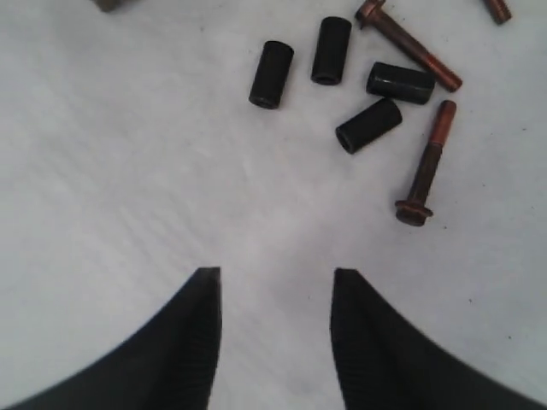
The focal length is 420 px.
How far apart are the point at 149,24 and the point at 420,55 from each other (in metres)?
0.156

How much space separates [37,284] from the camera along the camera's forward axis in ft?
0.759

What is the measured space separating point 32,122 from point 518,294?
0.958ft

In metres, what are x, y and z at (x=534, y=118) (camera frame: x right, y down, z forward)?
(0.154, -0.041, 0.253)

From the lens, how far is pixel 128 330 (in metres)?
0.232

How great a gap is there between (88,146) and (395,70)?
175mm

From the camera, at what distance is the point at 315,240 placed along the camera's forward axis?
0.241 metres

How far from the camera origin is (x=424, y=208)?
0.225 metres

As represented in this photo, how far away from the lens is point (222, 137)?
0.799 feet

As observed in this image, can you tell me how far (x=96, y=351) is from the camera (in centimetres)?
23.0

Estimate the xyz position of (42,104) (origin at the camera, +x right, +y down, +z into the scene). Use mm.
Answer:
(-131, -46, 240)

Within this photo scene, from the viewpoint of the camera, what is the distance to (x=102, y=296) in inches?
9.15

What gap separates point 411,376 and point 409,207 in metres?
0.164

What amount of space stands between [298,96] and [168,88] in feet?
0.248

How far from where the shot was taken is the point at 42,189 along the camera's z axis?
23.6 centimetres

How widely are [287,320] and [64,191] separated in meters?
0.143

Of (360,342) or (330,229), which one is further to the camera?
(330,229)

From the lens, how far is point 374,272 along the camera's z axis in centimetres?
24.1

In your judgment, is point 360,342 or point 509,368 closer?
point 360,342

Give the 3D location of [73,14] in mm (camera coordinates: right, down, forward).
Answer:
(-115, -99, 246)

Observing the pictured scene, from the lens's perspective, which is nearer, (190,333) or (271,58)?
(190,333)
